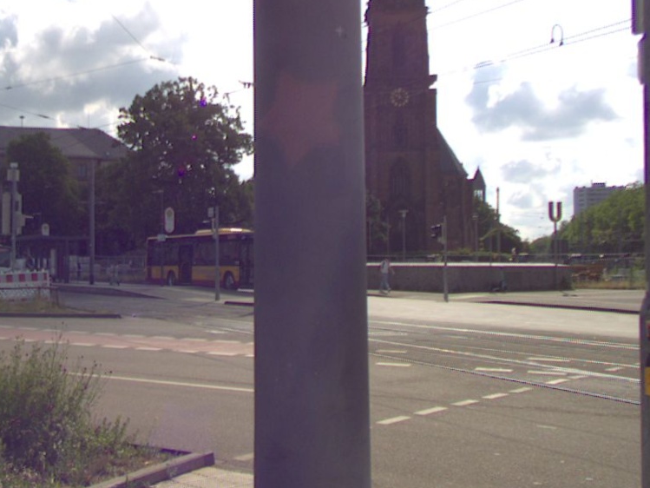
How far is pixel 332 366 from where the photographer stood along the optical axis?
1216 cm

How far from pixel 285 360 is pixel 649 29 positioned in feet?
36.6

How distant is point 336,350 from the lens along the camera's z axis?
14313mm

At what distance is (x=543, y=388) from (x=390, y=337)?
6.66 meters

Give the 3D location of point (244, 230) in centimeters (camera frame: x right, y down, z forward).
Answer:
(-373, -58, 3970)

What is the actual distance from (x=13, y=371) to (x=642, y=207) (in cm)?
492

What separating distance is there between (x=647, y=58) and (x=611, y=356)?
1298 centimetres

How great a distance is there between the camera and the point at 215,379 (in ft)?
34.8

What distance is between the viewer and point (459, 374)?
38.9 ft

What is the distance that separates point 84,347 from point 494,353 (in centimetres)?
655

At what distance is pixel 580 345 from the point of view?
52.7ft

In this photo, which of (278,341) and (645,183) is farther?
(278,341)

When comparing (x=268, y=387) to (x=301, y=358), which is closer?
(x=268, y=387)

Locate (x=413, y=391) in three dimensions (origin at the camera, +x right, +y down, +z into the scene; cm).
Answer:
(93, 158, 1002)

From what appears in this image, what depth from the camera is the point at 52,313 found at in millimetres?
20288

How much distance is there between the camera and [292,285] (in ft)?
124

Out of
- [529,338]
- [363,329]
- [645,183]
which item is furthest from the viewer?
[363,329]

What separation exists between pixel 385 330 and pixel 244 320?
13.1ft

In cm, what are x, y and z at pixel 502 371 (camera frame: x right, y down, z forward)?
(225, 163, 1211)

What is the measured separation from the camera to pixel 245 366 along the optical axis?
11875 mm

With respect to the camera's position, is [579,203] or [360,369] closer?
[360,369]

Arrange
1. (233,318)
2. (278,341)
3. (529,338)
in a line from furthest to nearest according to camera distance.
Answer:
(233,318)
(529,338)
(278,341)

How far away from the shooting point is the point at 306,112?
31.1 m
